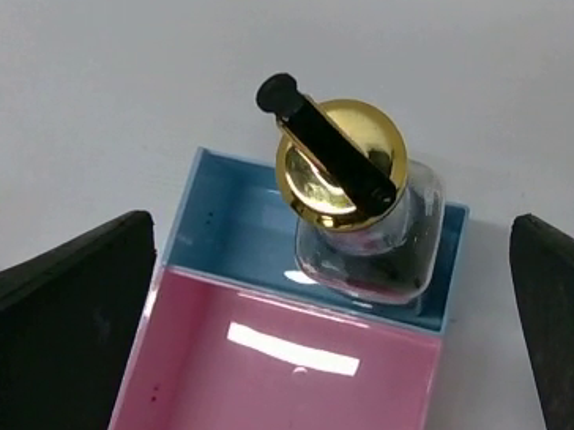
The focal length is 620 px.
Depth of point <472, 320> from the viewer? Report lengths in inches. roughly 15.7 in
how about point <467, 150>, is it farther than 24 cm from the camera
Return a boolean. true
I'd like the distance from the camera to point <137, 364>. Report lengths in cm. roughly 36.7 cm
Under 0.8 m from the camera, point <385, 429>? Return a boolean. true
